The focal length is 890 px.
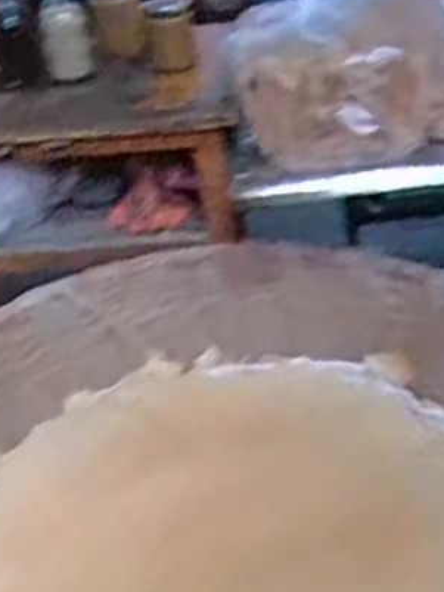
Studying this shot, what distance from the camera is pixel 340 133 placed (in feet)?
3.449

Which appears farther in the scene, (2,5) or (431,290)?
(2,5)

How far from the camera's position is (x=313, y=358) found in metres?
1.230

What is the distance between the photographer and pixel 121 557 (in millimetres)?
1190

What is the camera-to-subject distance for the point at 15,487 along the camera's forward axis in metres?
1.107

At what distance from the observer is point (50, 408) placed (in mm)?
1154

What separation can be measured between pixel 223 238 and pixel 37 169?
28.6cm

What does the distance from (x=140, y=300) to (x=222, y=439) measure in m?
0.245

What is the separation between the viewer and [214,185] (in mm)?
1227

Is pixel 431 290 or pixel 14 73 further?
pixel 14 73

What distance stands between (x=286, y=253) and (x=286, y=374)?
0.563 ft

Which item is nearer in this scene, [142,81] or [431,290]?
[431,290]

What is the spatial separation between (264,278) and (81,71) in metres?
0.403

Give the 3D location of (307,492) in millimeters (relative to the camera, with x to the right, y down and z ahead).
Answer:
(118, 271, 1218)

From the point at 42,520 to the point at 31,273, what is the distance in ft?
1.254

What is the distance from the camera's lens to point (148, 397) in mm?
1161

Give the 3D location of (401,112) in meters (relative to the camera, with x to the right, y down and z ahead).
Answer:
(0.220, -0.223, 1.096)

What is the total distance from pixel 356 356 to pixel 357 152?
286mm

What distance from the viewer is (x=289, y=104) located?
108.4cm

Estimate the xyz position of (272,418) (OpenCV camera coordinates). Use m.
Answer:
(0.070, 0.172, 1.242)

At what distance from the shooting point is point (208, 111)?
1.235 metres
